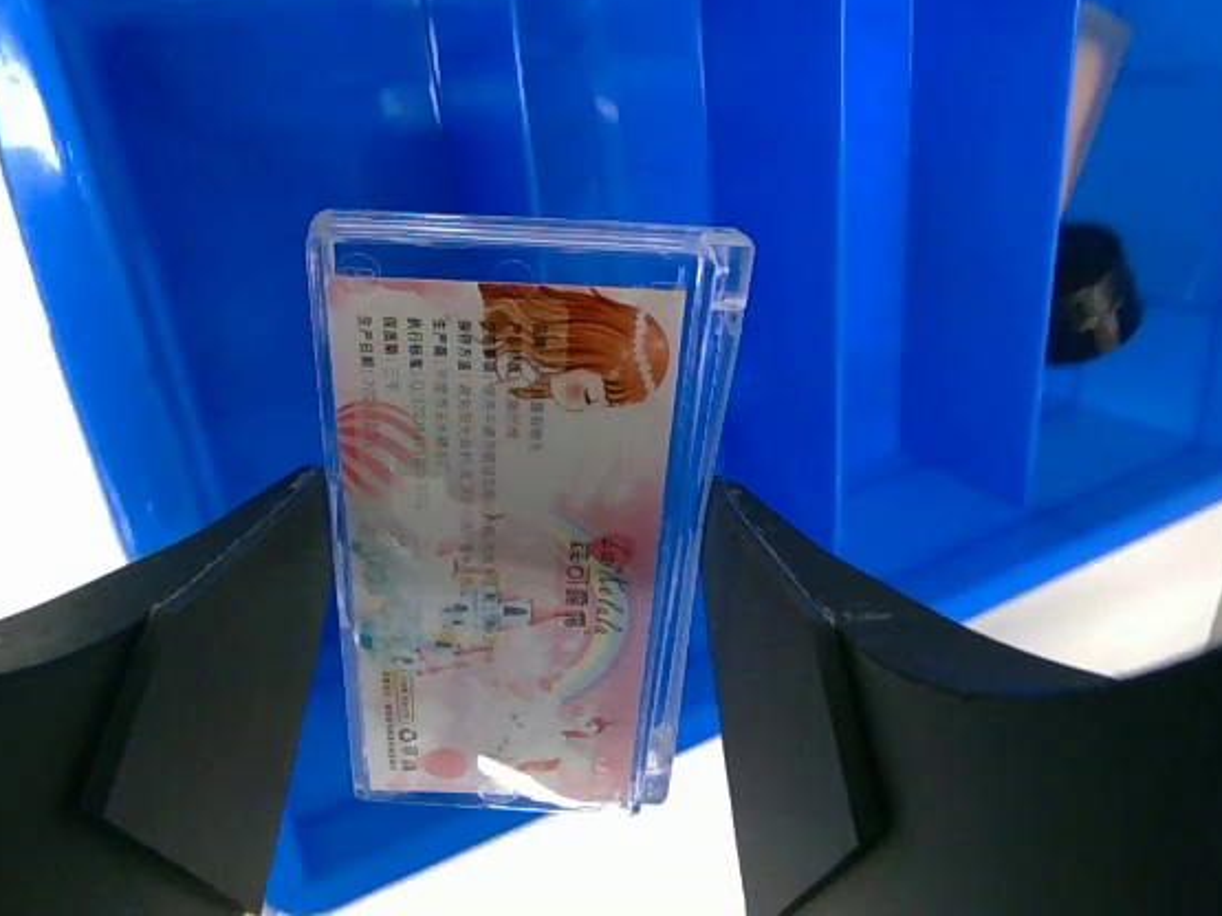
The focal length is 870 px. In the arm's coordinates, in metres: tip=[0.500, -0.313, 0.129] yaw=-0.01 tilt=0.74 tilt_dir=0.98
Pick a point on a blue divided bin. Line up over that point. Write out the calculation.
Blue divided bin: at (809, 58)
Where the gripper would land: (513, 492)
Gap right in the image ≈ 0.101 m
Gap up in the image ≈ 0.079 m
Image right, in the arm's axes = (cos(yaw), sin(yaw)) = (cos(-0.01), sin(-0.01)) = (1.000, -0.010)
Image up, in the arm's axes = (-sin(yaw), cos(yaw)) = (0.010, 1.000)
Move = gap right × image right + gap up × image up = 0.101 × (1.000, -0.010) + 0.079 × (0.010, 1.000) = (0.102, 0.078) m
Goal = tip + move = (0.500, -0.313) + (0.102, 0.078) = (0.602, -0.235) m
Distance to move = √(0.102² + 0.078²) = 0.128 m
Lined up before moving (within 0.02 m)? 0.128 ≥ 0.02, so no
